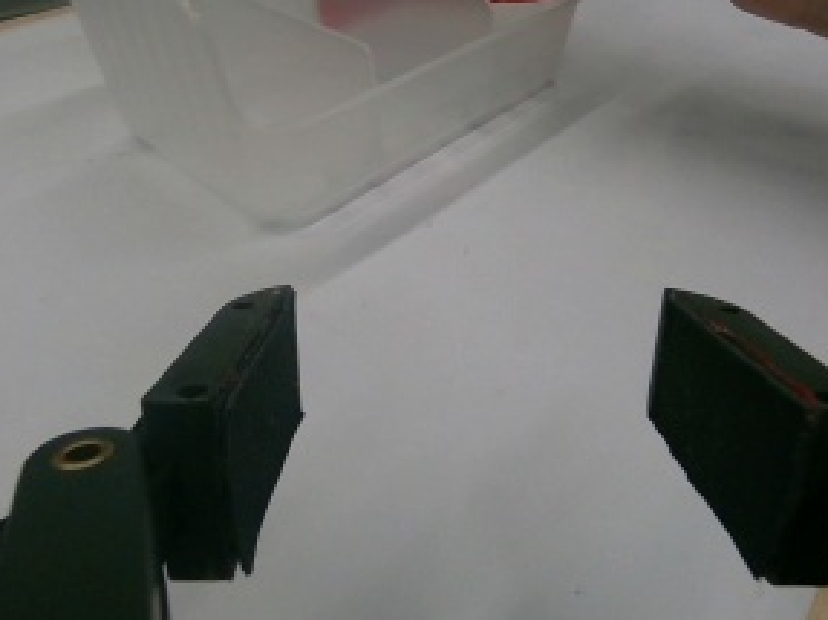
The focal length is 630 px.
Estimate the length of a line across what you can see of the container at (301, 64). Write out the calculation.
True span ≈ 21.7 cm
Opposite edges: (111, 87), (540, 87)
Span in pixels = 540 − 111 = 429 px
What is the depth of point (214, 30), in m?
0.303
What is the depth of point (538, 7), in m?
0.339
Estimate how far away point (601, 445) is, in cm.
19.1
